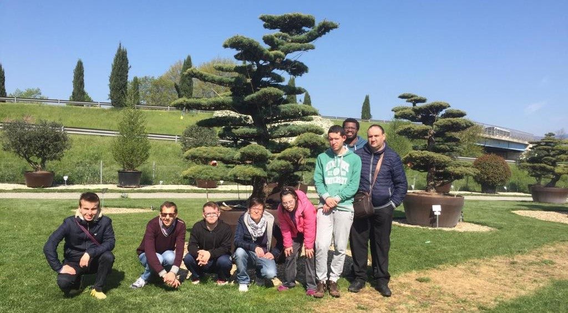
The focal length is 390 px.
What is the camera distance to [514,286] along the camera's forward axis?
5008mm

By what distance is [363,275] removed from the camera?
463 cm

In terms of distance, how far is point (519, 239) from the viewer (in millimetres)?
8320

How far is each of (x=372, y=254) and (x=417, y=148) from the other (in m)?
7.21

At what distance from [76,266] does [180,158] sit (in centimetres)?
2236

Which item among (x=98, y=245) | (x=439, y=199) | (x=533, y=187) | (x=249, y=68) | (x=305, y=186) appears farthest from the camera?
(x=533, y=187)

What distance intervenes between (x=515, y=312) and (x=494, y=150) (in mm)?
55644

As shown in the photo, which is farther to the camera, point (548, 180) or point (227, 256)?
point (548, 180)

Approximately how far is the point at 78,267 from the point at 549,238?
9266mm

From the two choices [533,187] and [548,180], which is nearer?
[533,187]

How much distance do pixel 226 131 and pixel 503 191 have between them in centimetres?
2898

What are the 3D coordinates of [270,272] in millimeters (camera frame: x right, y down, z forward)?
(-159, 1360, 4543)

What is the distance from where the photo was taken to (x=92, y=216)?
4.08 m

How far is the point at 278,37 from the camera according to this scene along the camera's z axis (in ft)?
22.6

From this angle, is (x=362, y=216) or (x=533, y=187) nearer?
(x=362, y=216)

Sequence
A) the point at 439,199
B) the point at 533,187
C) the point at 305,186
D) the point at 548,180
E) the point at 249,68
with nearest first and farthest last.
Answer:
the point at 249,68
the point at 439,199
the point at 305,186
the point at 533,187
the point at 548,180

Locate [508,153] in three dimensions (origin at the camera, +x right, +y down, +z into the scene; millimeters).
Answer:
(30786, -381, 53406)

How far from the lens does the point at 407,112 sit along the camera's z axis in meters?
11.1

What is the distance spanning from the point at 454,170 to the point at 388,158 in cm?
643

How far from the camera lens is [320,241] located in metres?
4.32

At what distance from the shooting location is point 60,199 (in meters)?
13.4

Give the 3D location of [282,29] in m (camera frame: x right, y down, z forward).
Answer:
(-0.03, -2.34, 7.15)

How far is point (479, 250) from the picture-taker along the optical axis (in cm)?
700
